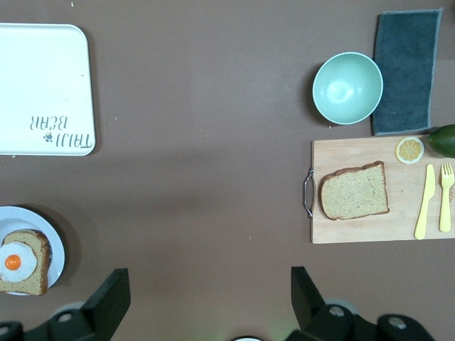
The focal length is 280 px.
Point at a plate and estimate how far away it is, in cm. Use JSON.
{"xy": [46, 103], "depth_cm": 58.4}
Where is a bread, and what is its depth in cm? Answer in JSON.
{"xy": [352, 193], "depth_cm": 58.4}
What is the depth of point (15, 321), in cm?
69.6
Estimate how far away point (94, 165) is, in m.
0.610
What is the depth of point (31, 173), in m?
0.617
